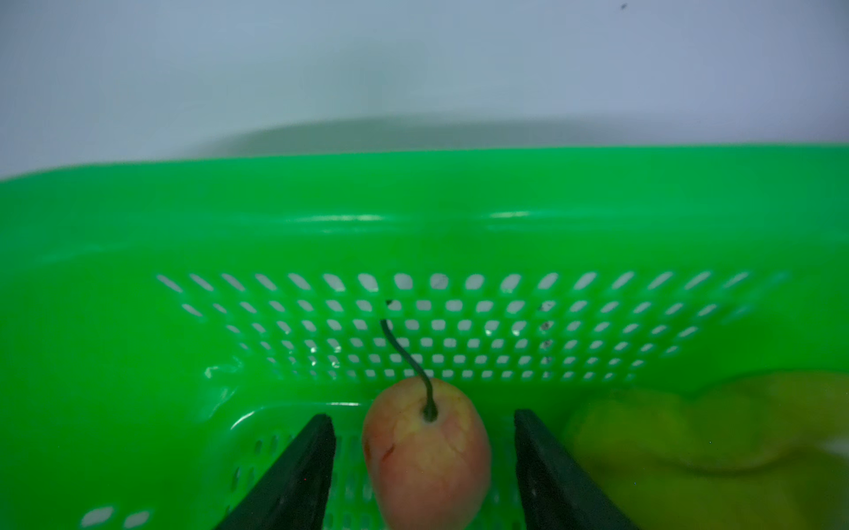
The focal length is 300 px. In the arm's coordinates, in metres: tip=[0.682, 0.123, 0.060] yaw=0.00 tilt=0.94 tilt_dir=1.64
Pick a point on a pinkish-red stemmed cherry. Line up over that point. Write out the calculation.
Pinkish-red stemmed cherry: pixel (427, 458)
Going straight down, the gripper lands at: (416, 426)
Gap right in the picture: about 0.004 m
Gap up in the picture: about -0.008 m
Picture right, in the arm's axes = (cos(yaw), sin(yaw)) = (cos(0.00), sin(0.00)) = (1.000, 0.000)
Picture up, in the arm's axes = (-sin(yaw), cos(yaw)) = (0.000, 1.000)
Move = gap right * picture right + gap up * picture up = 0.004 * (1.000, 0.000) + (-0.008) * (0.000, 1.000) = (0.004, -0.008) m
Goal = tip + move = (0.682, 0.123) + (0.004, -0.008) = (0.686, 0.115) m
Distance to move = sqrt(0.004^2 + (-0.008)^2) = 0.009 m
Lined up to begin with (within 0.02 m)? 0.009 < 0.02, so yes
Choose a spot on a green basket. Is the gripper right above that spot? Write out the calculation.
Green basket: pixel (414, 192)
Going straight down, the gripper lands at: (416, 426)
Gap right in the picture: about 0.005 m
Gap up in the picture: about 0.037 m
Picture right, in the arm's axes = (cos(yaw), sin(yaw)) = (cos(0.00), sin(0.00)) = (1.000, 0.000)
Picture up, in the arm's axes = (-sin(yaw), cos(yaw)) = (0.000, 1.000)
Move = gap right * picture right + gap up * picture up = 0.005 * (1.000, 0.000) + 0.037 * (0.000, 1.000) = (0.005, 0.037) m
Goal = tip + move = (0.682, 0.123) + (0.005, 0.037) = (0.687, 0.160) m
Distance to move = sqrt(0.005^2 + 0.037^2) = 0.037 m
Lined up (within 0.02 m)? 0.037 >= 0.02, so no
